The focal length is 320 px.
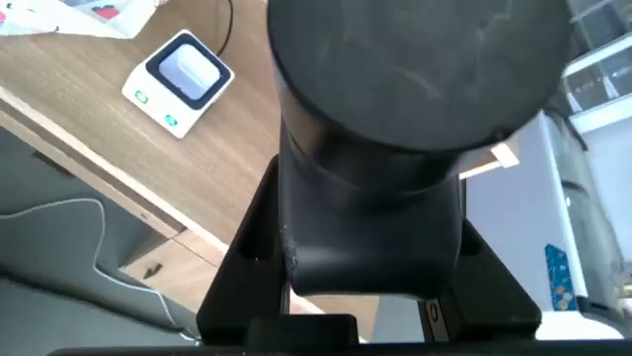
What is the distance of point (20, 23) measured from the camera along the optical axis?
0.352 m

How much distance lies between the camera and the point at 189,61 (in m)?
0.461

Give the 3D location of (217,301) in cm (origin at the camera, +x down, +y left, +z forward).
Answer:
(2.9, 2.3, 7.5)

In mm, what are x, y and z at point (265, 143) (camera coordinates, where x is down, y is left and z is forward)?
(-55, 85, 546)

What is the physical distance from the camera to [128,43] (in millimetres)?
434

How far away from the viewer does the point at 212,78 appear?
48.1 cm

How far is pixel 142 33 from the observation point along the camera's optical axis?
44.8cm

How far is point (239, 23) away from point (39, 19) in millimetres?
292

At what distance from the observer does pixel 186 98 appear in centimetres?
44.4

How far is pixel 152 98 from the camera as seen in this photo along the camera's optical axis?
422mm

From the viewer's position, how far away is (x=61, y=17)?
36.7cm

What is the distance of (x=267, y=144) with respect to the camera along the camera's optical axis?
0.549 meters

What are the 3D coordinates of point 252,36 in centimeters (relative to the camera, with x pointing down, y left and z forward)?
(-25.5, 11.5, 58.4)
